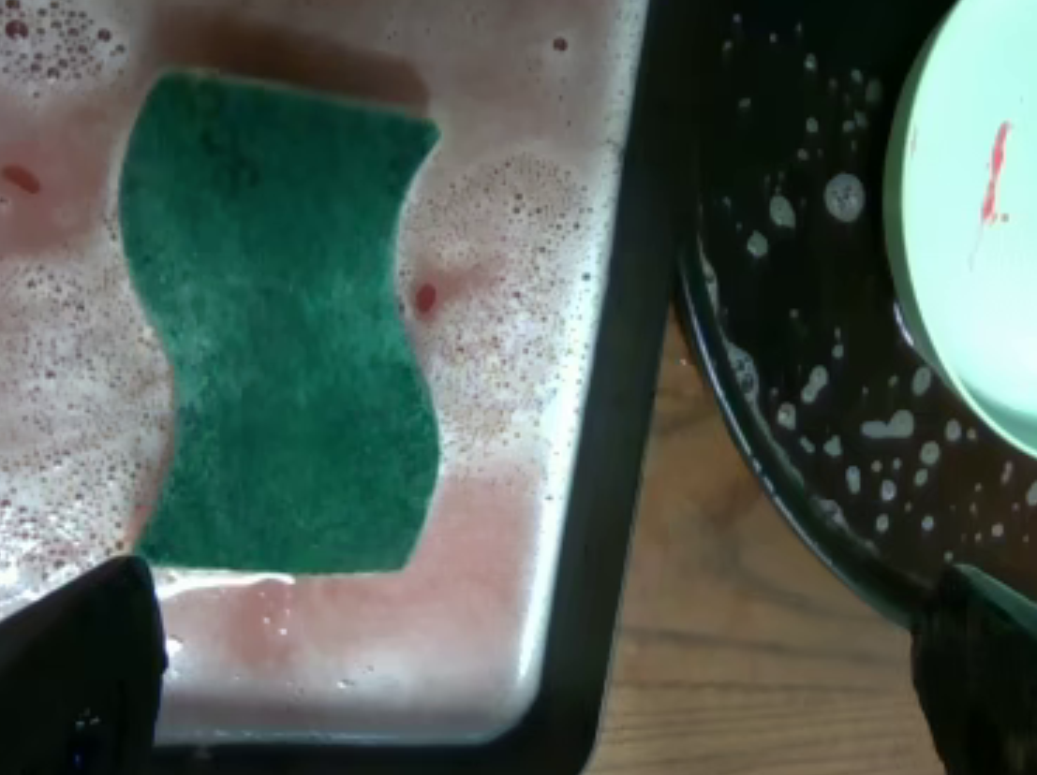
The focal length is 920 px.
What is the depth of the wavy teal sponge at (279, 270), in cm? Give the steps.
Actual size: about 11.5 cm
Endpoints: (279, 88), (279, 571)
Size in the image = 571 - 88 = 483 px
Distance = focal length * actual size / size in the image = 920 * 11.5 / 483 = 21.9 cm
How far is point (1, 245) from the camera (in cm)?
21.3
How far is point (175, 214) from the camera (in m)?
0.21
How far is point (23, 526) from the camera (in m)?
0.22
